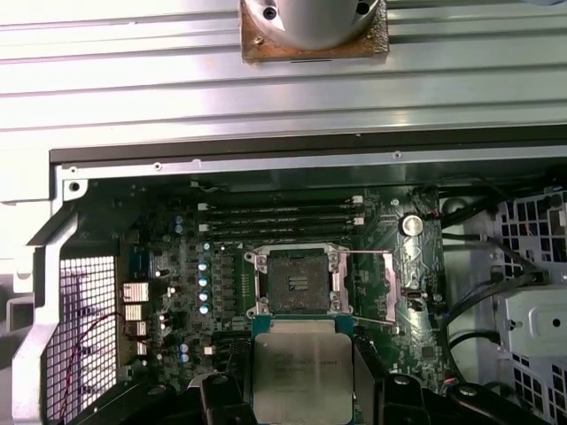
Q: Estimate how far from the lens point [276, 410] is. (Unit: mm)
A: Somewhere near 150 millimetres.
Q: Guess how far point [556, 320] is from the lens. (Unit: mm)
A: 257 millimetres, roughly.
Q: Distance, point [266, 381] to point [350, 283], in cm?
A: Looks like 20.3 centimetres.
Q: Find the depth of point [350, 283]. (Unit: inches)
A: The depth is 13.4 inches.
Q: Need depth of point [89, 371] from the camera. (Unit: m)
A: Estimated at 0.265 metres.
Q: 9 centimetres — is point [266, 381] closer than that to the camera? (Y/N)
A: N.
